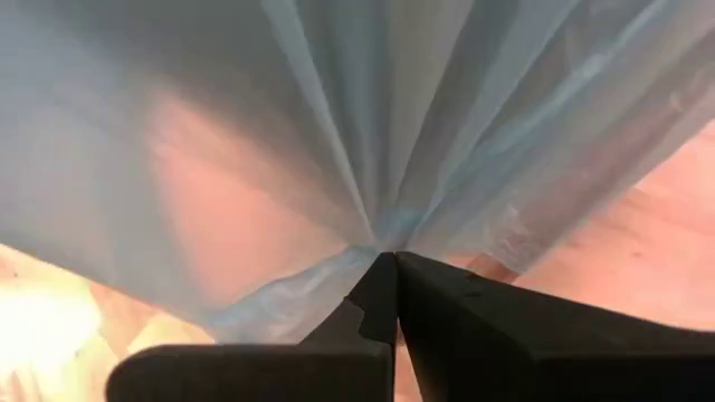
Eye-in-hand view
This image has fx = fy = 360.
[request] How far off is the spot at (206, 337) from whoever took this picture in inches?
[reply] 8.2 inches
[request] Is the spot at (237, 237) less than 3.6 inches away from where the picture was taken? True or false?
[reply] false
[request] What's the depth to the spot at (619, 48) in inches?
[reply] 6.9 inches
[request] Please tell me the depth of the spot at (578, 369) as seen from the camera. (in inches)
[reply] 1.4 inches
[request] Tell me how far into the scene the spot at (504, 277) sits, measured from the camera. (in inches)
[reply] 6.5 inches
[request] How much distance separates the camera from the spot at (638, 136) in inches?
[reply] 6.6 inches
